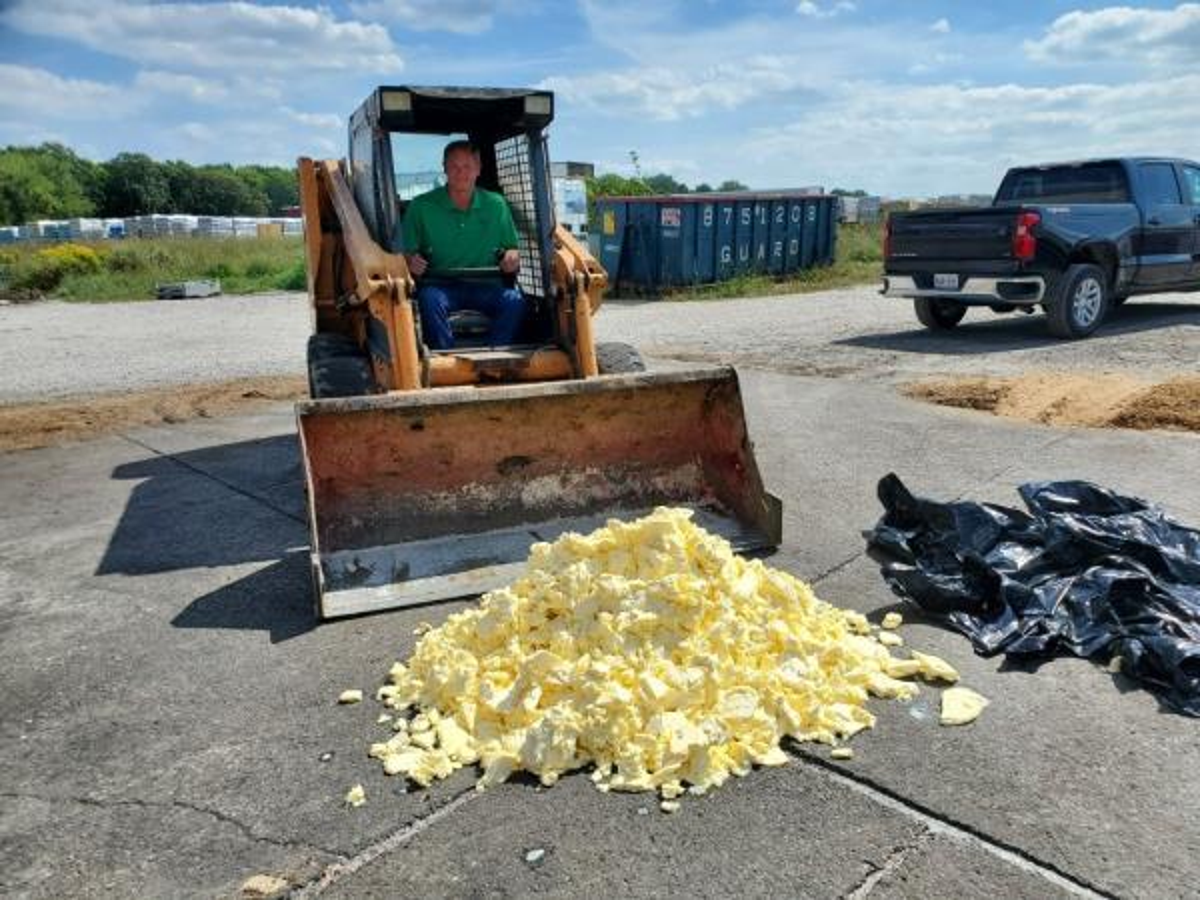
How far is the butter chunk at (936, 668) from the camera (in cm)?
382.6
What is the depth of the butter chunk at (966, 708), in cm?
359.6
